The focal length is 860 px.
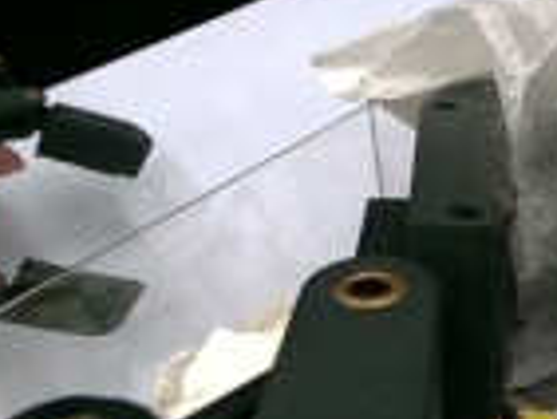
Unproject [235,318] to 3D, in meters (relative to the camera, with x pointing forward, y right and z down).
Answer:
(0.284, -0.012, 0.034)

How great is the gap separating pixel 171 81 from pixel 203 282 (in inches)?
8.44

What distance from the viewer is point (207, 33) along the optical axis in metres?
0.484

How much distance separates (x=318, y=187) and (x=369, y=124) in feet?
0.082

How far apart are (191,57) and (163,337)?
0.760ft

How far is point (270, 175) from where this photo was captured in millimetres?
254

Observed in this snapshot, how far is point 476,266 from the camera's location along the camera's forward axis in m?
0.074

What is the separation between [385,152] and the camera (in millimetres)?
267

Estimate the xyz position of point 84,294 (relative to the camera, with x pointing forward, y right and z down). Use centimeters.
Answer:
(24.9, -4.9, 2.2)

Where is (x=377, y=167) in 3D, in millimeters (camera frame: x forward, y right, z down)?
(276, 32, -13)

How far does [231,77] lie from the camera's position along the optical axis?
0.453m

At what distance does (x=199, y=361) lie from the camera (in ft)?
0.809

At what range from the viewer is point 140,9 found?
47.38 inches

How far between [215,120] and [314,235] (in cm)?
16.3

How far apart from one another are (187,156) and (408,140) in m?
0.175

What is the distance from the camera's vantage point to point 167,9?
122.4 cm

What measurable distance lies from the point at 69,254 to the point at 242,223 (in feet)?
0.473

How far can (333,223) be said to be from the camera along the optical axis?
0.284m
